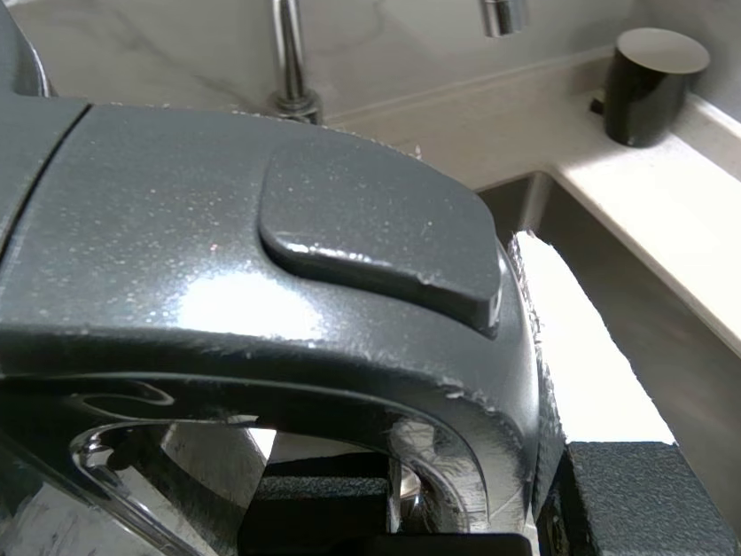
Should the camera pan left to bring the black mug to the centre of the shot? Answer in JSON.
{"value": "no"}
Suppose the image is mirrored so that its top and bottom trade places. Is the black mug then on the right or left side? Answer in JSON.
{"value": "right"}
